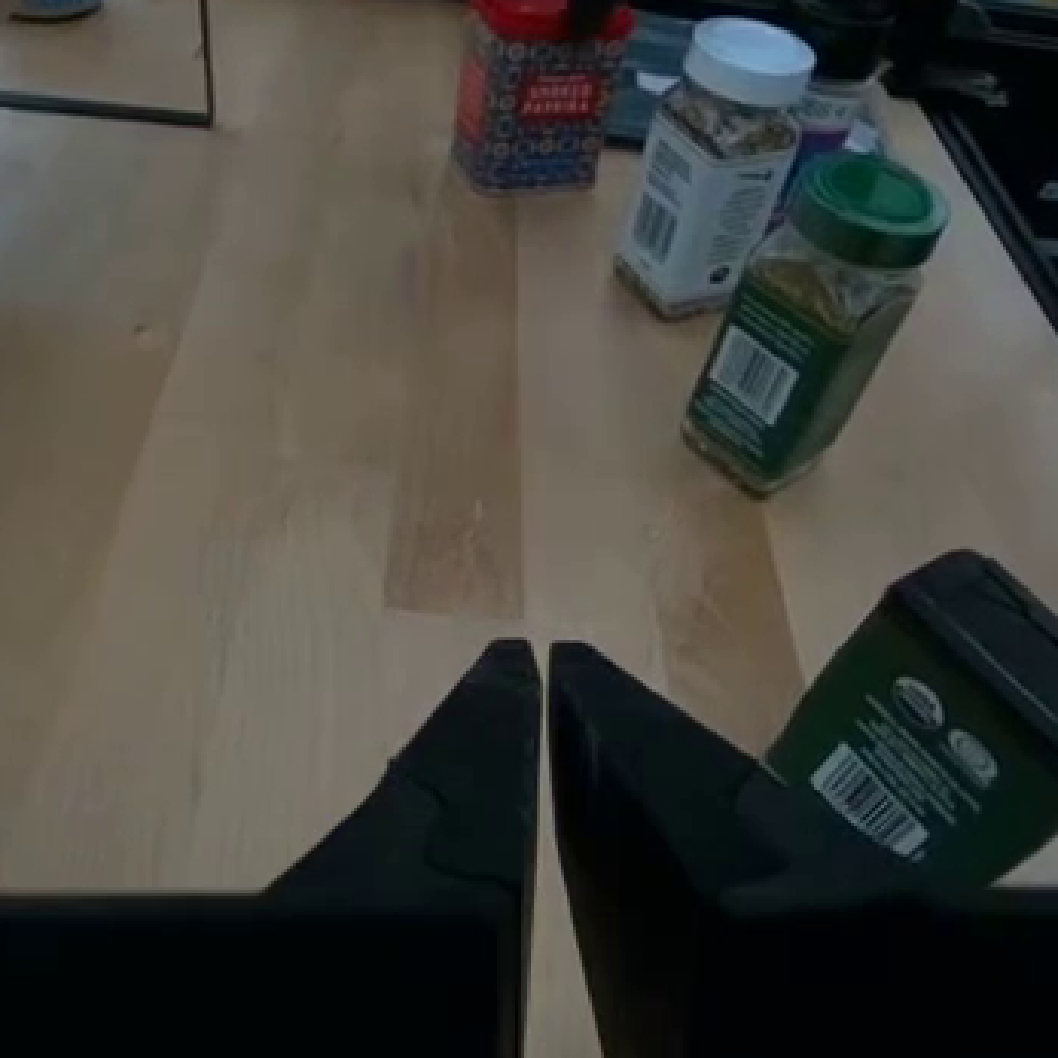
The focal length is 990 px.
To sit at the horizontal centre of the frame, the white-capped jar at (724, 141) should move left.
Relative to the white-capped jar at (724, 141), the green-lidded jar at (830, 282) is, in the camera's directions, 1.3 centimeters to the right, 6.7 centimeters down and 6.6 centimeters back.
